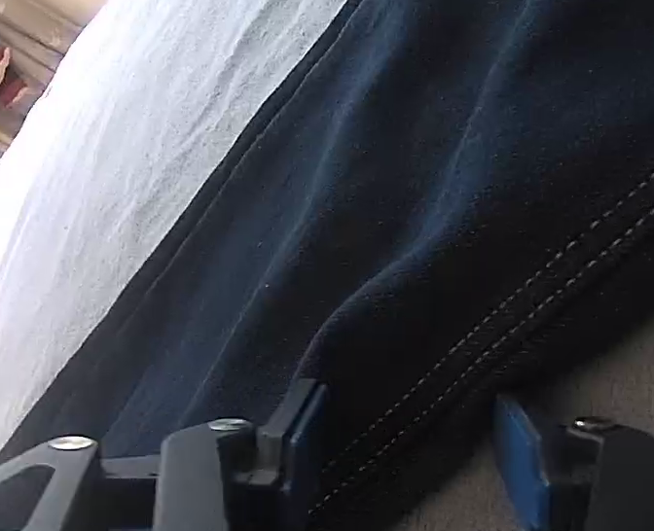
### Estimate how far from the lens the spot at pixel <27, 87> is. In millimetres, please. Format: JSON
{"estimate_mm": 2454}

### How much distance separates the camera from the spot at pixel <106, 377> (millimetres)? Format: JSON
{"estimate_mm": 355}

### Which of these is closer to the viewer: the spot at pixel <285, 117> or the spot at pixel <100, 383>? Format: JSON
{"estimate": "spot at pixel <285, 117>"}

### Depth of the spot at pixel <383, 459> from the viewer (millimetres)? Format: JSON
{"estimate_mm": 155}

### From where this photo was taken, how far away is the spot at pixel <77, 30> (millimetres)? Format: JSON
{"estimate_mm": 2504}

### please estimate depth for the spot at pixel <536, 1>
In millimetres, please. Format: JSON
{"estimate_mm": 168}

